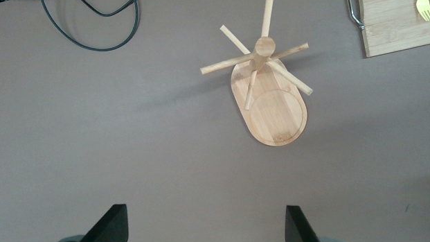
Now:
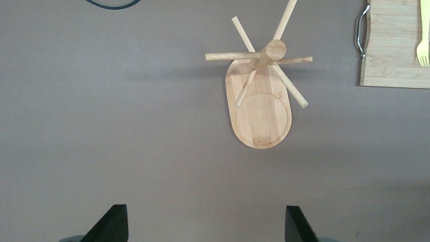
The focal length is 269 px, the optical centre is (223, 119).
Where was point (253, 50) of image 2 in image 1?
[248, 52]
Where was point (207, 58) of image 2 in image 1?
[203, 72]
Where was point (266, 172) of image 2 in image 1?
[294, 167]
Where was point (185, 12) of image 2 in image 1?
[177, 33]
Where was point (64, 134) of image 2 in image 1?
[96, 176]
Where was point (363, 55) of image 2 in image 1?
[361, 27]
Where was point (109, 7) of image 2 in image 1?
[107, 49]
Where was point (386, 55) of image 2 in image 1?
[386, 20]
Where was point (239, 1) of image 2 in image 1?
[226, 9]
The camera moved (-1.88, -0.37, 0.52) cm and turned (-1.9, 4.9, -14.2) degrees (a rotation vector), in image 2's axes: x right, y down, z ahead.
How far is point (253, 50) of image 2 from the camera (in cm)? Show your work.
Same point in image 1: (248, 52)
Lens distortion: small
Corrected for the turn = (248, 52) rotated by (1.9, -4.9, 14.2) degrees = (242, 48)
Shift in x = 242 - 253 = -11 px
Pixels from centre = 242 - 223 = 19 px
Depth = (focal length * move right - pixels from centre * move ahead) / shift = (269 * (-1.88) - 19 * 0.52) / (-11) = (-505.72 - 9.88) / (-11) = -515.6 / (-11) = 46.9 cm
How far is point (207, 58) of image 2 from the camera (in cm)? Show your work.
Same point in image 1: (203, 72)
Lens distortion: small
Corrected for the turn = (203, 72) rotated by (1.9, -4.9, 14.2) degrees = (193, 56)
Shift in x = 193 - 207 = -14 px
Pixels from centre = 193 - 223 = -30 px
Depth = (focal length * move right - pixels from centre * move ahead) / shift = (269 * (-1.88) - (-30) * 0.52) / (-14) = (-505.72 - (-15.6)) / (-14) = -490.12 / (-14) = 35.0 cm
